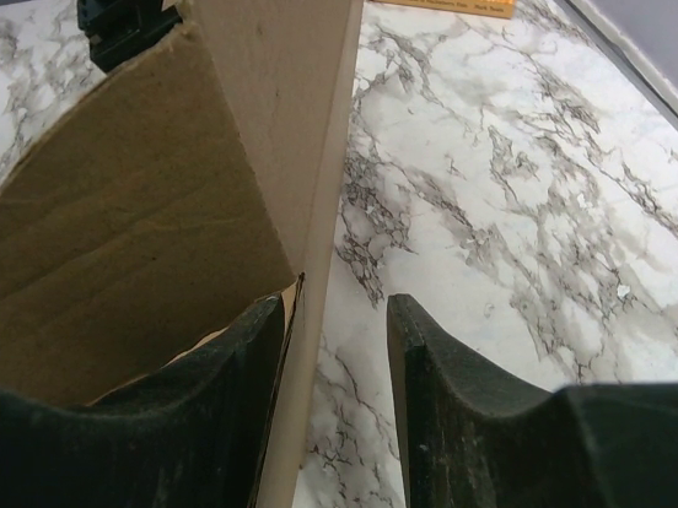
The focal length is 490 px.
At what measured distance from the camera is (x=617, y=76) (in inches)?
19.03

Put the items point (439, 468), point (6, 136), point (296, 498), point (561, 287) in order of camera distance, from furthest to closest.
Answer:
point (6, 136) → point (561, 287) → point (296, 498) → point (439, 468)

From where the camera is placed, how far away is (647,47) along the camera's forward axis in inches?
19.59

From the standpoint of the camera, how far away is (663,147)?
0.427 m

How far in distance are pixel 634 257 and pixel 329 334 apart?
0.804 feet

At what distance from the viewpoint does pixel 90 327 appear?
0.370 feet

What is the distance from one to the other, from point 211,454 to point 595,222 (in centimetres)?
39.3

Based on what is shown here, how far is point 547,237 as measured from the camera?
15.08 inches

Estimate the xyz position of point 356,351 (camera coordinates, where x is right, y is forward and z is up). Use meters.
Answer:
(0.013, 0.343, -0.069)

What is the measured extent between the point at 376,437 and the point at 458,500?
26.1cm

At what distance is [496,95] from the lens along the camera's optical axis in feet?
1.565

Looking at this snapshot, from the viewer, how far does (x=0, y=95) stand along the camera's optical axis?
0.526 meters

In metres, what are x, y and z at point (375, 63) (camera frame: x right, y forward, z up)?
(0.039, 0.516, 0.206)

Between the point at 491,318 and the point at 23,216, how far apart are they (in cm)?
31.5

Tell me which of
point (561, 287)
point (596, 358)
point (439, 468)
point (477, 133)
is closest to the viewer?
point (439, 468)

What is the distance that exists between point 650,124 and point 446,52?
218mm

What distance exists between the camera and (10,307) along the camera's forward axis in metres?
0.100

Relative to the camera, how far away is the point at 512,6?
1.755ft

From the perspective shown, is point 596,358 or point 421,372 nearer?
point 421,372

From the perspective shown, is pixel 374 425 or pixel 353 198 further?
pixel 353 198

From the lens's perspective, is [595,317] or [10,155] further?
[10,155]

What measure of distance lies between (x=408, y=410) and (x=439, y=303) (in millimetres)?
264

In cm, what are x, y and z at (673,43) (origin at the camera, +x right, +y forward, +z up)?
(33.8, 46.5, 21.2)
